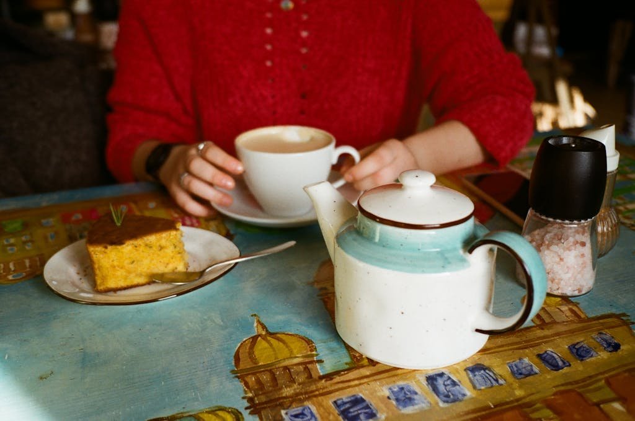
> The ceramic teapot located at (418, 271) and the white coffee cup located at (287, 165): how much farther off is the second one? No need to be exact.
About 250 mm
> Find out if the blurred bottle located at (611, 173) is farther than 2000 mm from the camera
No
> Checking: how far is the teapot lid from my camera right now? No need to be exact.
About 661 mm
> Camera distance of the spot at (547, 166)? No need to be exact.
About 722 mm
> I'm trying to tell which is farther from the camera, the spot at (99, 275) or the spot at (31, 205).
The spot at (31, 205)
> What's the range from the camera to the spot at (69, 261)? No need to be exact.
About 830 mm
